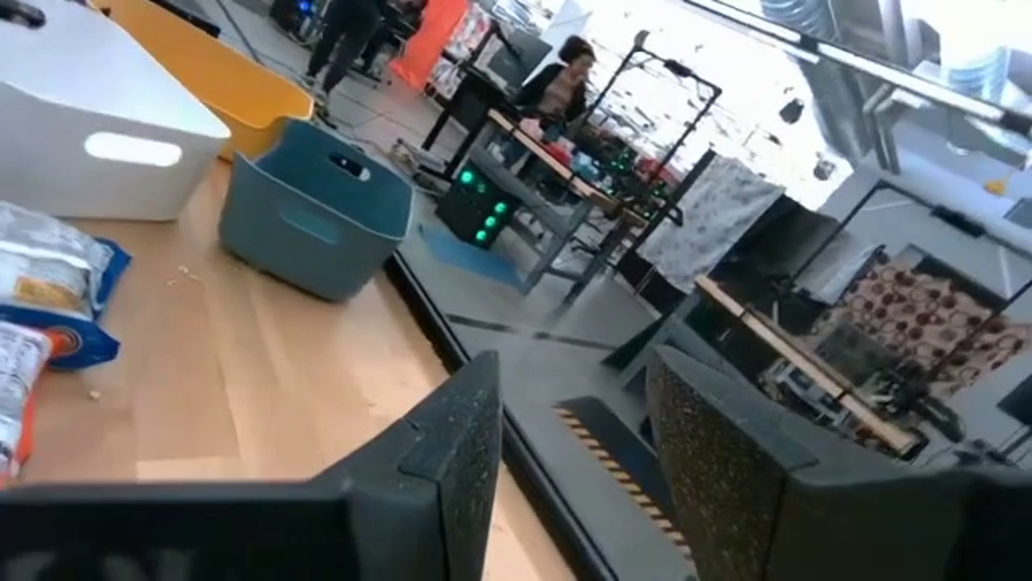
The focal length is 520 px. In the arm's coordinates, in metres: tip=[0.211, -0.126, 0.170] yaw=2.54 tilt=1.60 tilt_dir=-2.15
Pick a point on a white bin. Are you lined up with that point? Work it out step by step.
White bin: pixel (97, 154)
Where the gripper would land, going straight down: below the picture
Gap right in the picture ≈ -0.242 m
Gap up in the picture ≈ 0.232 m
Picture right, in the arm's axes = (cos(yaw), sin(yaw)) = (cos(2.54), sin(2.54)) = (-0.824, 0.566)
Picture up, in the arm's axes = (-sin(yaw), cos(yaw)) = (-0.566, -0.824)
Move = gap right × picture right + gap up × picture up = -0.242 × (-0.824, 0.566) + 0.232 × (-0.566, -0.824) = (0.068, -0.328) m
Target = tip + move = (0.211, -0.126) + (0.068, -0.328) = (0.279, -0.454) m
Length of the move = √(0.068² + (-0.328)²) = 0.335 m
Lined up (within 0.02 m)? 0.335 ≥ 0.02, so no
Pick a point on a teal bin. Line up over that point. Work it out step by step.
Teal bin: pixel (315, 210)
Where the gripper would land, going straight down: below the picture
Gap right in the picture ≈ -0.125 m
Gap up in the picture ≈ 0.284 m
Picture right, in the arm's axes = (cos(yaw), sin(yaw)) = (cos(2.54), sin(2.54)) = (-0.824, 0.566)
Picture up, in the arm's axes = (-sin(yaw), cos(yaw)) = (-0.566, -0.824)
Move = gap right × picture right + gap up × picture up = -0.125 × (-0.824, 0.566) + 0.284 × (-0.566, -0.824) = (-0.058, -0.305) m
Target = tip + move = (0.211, -0.126) + (-0.058, -0.305) = (0.153, -0.431) m
Length of the move = √((-0.058)² + (-0.305)²) = 0.310 m
Lined up already (within 0.02 m)? 0.310 ≥ 0.02, so no
